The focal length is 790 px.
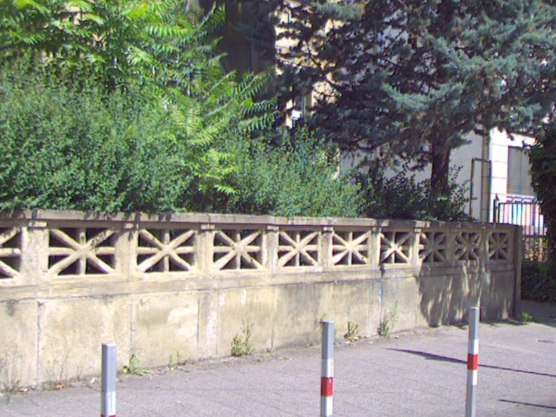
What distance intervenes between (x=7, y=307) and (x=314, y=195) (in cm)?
421

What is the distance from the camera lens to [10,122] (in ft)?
20.0

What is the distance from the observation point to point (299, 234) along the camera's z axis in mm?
8701

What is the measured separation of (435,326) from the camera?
10.4 meters

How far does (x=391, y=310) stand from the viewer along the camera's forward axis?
983 cm

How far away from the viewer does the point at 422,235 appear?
10505 mm

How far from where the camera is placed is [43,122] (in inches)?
266

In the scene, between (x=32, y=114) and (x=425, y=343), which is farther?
(x=425, y=343)

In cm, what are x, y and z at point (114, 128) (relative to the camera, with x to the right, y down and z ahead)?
(-145, -68, 700)

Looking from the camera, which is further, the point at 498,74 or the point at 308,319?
the point at 498,74

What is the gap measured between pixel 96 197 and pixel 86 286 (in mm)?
717

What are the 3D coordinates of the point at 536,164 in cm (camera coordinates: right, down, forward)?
(476, -77, 1500)

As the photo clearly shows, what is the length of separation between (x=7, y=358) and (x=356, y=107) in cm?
629

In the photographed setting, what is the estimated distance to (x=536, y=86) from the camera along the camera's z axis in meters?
10.6

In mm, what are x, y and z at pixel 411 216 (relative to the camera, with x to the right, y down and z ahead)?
(1763, 107, 10634)

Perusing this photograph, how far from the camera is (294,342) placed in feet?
27.9

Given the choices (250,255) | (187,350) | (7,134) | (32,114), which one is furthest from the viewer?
(250,255)

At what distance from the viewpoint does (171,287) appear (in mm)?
7257

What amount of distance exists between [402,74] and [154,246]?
6155mm

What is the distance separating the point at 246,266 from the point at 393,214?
328cm

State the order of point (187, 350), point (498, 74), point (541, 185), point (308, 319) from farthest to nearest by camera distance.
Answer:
1. point (541, 185)
2. point (498, 74)
3. point (308, 319)
4. point (187, 350)

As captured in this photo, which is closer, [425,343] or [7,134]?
[7,134]

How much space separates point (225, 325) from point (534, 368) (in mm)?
3097
